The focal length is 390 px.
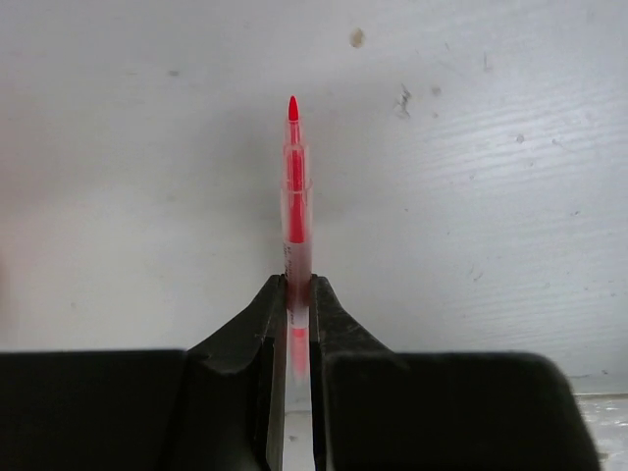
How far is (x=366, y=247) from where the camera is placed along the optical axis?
7.16 inches

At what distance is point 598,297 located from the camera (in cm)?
17.8

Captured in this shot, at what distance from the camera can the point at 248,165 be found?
168mm

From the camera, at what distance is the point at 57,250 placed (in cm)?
21.3

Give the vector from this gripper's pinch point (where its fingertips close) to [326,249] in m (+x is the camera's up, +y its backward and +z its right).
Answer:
(0.012, -0.036, 0.010)

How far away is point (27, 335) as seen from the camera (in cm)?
26.2

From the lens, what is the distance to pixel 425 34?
13.1 centimetres

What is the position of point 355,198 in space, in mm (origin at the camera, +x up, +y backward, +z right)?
(19, -169, 17)

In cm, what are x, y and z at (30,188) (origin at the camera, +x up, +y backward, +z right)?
(2.6, -19.2, -14.5)

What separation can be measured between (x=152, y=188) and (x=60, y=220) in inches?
2.44

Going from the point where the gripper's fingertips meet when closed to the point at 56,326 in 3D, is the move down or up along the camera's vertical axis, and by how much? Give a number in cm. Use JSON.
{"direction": "down", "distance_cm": 4.0}

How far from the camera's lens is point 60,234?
206mm

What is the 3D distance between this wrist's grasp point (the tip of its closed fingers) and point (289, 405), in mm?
52

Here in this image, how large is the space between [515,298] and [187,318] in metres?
0.179

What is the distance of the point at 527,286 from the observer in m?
0.180

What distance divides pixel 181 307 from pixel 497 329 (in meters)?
0.175

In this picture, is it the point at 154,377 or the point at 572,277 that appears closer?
the point at 154,377

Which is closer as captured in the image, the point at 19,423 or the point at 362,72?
the point at 19,423

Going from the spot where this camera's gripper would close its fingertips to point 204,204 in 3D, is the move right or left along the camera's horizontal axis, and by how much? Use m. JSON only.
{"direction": "left", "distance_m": 0.047}

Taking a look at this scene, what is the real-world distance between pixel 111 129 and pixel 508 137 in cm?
16.6

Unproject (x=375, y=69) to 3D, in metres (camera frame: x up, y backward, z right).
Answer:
(0.063, -0.139, 0.021)

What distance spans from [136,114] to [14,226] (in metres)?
0.110

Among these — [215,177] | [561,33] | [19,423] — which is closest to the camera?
[19,423]

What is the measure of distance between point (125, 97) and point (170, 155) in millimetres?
29

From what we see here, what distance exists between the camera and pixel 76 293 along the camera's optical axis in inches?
9.09

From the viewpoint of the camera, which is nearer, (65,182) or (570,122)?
(570,122)

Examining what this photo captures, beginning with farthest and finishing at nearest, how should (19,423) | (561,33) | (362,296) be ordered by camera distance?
(362,296) → (561,33) → (19,423)
